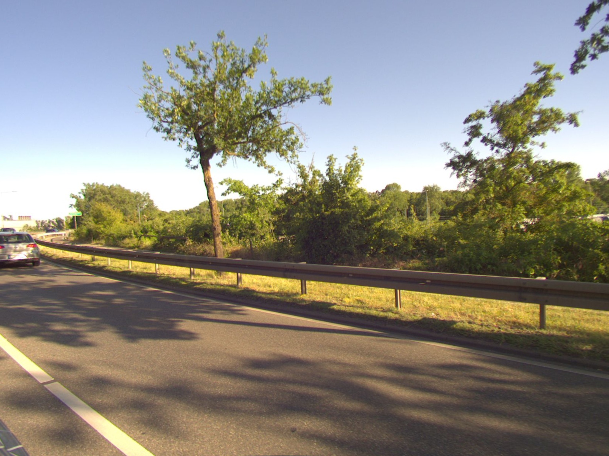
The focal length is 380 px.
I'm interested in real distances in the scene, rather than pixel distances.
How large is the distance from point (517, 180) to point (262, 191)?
9937 millimetres

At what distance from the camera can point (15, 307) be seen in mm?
7439

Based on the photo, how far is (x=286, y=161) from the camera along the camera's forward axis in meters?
10.5

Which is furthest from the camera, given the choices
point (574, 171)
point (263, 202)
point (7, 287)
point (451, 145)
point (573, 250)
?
point (263, 202)

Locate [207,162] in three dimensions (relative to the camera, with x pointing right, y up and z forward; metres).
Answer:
(-2.62, 1.74, 10.14)

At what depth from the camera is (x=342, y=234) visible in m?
11.3

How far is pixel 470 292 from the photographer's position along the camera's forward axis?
517 centimetres

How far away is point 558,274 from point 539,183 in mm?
8269

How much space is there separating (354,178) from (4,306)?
9.03 meters

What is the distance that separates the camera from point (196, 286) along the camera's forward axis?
9.18 m

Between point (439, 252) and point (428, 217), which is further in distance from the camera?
point (428, 217)

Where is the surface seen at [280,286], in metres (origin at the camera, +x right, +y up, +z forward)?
(-0.56, -1.30, 8.74)

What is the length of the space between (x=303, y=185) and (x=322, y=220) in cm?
665

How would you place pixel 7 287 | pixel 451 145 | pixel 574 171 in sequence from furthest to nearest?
1. pixel 451 145
2. pixel 574 171
3. pixel 7 287

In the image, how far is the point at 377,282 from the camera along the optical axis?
19.9 ft

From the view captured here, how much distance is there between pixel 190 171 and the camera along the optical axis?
10.5m

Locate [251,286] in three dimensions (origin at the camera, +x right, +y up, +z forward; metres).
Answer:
(-1.29, -1.37, 9.13)

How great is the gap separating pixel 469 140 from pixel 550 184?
137 inches

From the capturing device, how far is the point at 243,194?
1608 centimetres

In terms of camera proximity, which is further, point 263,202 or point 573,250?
point 263,202

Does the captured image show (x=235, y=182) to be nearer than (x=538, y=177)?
No

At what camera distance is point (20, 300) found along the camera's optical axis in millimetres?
8258

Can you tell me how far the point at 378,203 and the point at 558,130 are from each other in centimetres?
681
